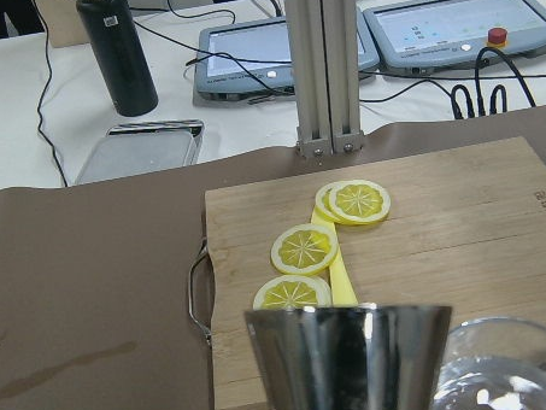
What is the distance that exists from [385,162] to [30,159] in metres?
0.570

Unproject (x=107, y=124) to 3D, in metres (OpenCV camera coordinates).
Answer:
(-0.263, -0.128, 0.915)

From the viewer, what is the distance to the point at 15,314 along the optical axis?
501 millimetres

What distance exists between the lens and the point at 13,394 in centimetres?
44.0

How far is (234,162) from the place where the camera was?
617 millimetres

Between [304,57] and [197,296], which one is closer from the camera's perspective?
[197,296]

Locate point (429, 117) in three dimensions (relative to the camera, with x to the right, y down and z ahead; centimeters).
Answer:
(22.9, -12.8, 81.0)

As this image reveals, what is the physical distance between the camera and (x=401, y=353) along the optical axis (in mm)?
114

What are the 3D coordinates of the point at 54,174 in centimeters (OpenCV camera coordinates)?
(-31.5, -4.4, 83.2)

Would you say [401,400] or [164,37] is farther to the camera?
[164,37]

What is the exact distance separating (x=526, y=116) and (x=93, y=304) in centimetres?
48.9

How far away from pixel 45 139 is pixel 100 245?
42.6cm

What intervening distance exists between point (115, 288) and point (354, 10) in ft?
1.074

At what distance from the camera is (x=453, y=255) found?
1.507 ft

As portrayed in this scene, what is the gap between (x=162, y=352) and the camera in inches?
17.67

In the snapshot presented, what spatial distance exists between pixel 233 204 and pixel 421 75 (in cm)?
48.6

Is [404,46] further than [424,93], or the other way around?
[404,46]

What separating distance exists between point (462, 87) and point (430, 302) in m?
0.376

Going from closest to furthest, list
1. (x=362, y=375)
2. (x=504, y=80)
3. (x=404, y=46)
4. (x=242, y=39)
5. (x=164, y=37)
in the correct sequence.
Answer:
(x=362, y=375) → (x=504, y=80) → (x=404, y=46) → (x=242, y=39) → (x=164, y=37)

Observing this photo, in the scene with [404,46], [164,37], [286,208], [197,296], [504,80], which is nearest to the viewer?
[197,296]

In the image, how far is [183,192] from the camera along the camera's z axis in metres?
0.593

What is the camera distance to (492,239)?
466 millimetres

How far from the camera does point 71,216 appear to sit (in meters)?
0.589
